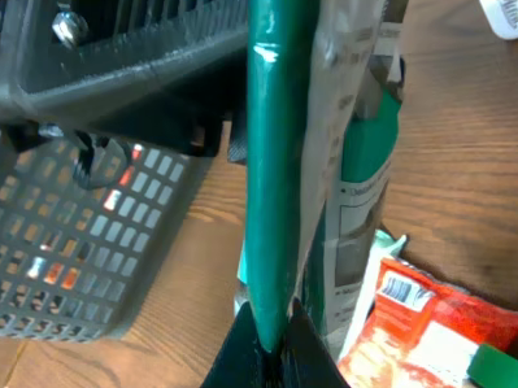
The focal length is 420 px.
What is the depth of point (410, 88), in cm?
44.4
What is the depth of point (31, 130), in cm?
19.8
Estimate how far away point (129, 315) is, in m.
0.595
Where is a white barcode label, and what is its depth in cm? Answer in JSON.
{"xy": [403, 291], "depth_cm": 32.2}
